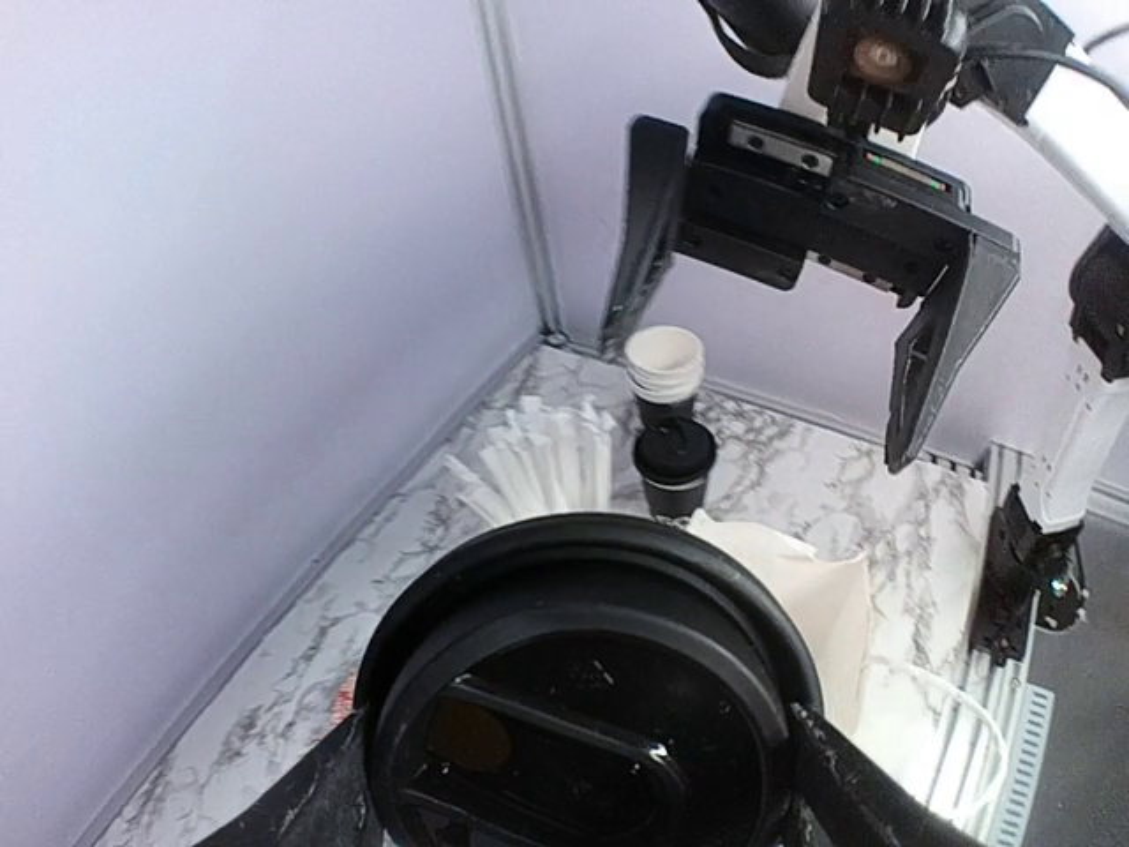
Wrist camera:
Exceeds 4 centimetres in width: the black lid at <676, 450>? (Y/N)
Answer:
Y
